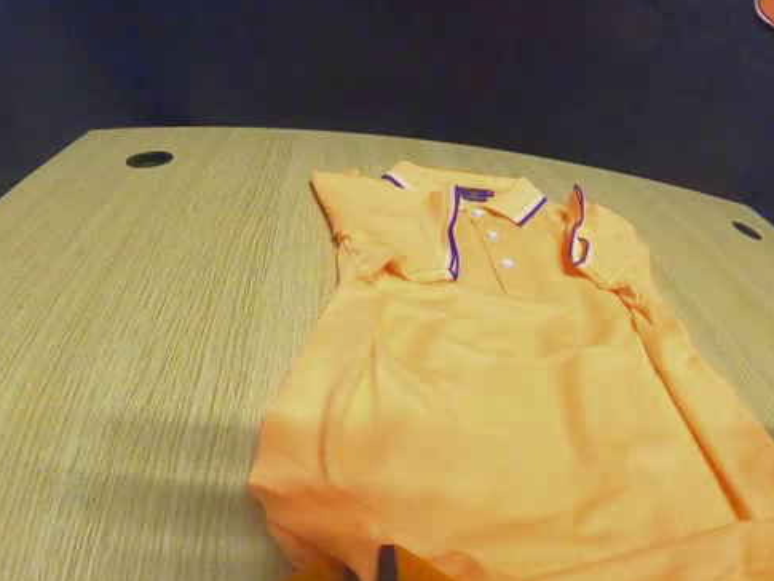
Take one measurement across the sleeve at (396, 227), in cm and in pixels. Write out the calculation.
Real size ≈ 10.3 cm
Endpoints: (327, 219), (451, 234)
Apparent size = √((451 - 327)² + (234 - 219)²) = 125 px
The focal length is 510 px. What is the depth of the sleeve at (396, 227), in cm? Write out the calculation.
Distance = focal length × real size / apparent size = 510 × 10.3 / 125 = 42.0 cm
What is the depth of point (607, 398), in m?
0.280
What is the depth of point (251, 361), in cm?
28.2
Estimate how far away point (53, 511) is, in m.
0.190
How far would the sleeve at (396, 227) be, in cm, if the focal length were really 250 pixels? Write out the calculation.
Distance = focal length × real size / apparent size = 250 × 10.3 / 125 = 20.6 cm
